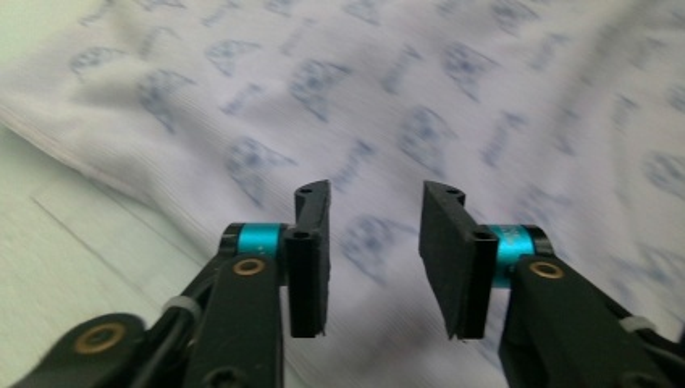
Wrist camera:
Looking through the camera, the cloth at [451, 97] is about 18.0 cm away.
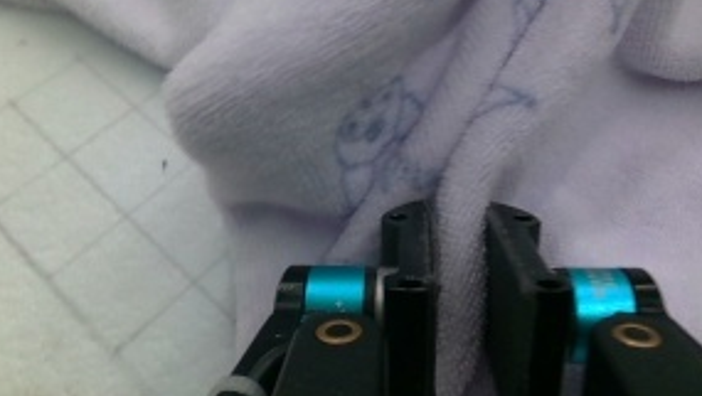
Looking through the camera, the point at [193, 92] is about 8.8 cm away.
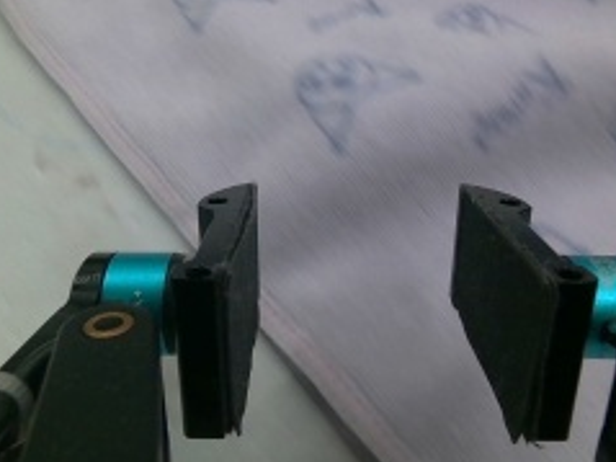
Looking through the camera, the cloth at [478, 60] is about 15.0 cm away.
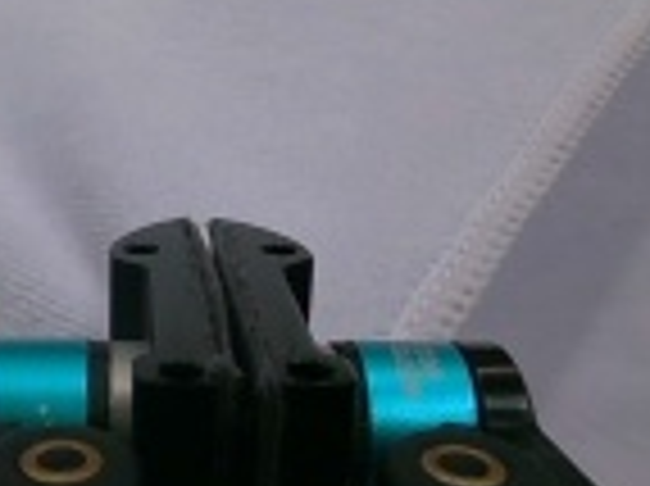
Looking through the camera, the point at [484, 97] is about 22.1 cm away.
